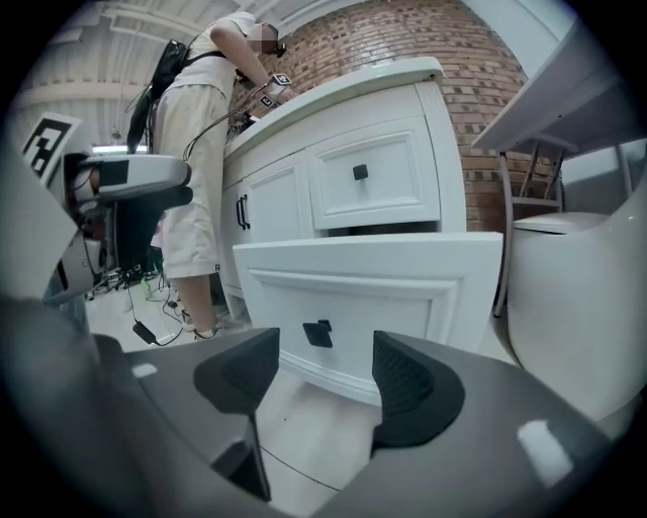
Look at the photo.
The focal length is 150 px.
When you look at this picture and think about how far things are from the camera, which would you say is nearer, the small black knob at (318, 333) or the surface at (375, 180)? The small black knob at (318, 333).
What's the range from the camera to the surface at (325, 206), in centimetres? 36.2cm.
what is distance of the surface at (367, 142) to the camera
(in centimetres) 27.4cm.
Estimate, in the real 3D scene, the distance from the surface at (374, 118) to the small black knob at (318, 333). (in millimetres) 412mm.
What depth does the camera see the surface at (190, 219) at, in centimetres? 35.6cm.
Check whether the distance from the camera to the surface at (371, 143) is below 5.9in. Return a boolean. False
